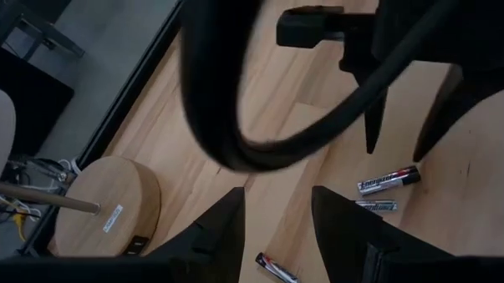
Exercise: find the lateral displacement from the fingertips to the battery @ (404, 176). 12.0 cm to the right, roughly.
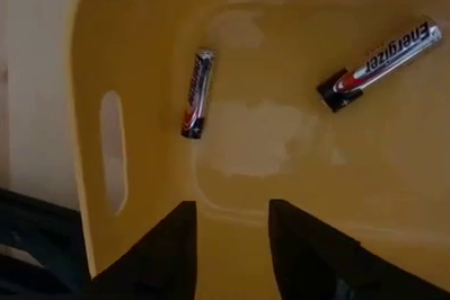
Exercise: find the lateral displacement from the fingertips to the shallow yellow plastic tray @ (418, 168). 9.4 cm to the right, roughly.
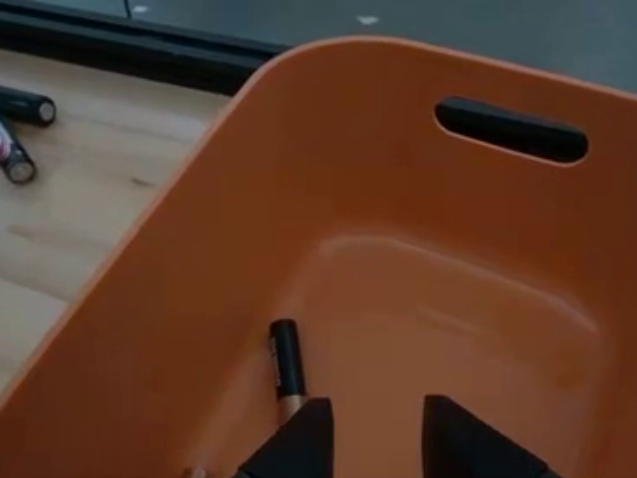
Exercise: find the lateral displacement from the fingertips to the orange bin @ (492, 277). 5.8 cm to the right, roughly.
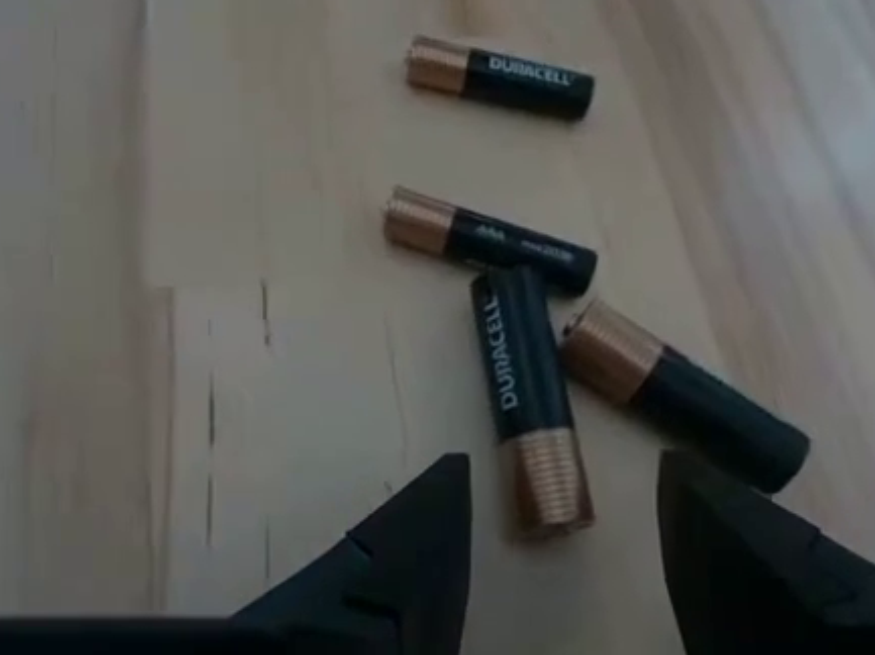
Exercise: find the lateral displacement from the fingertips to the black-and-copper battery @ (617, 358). 1.4 cm to the right, roughly.
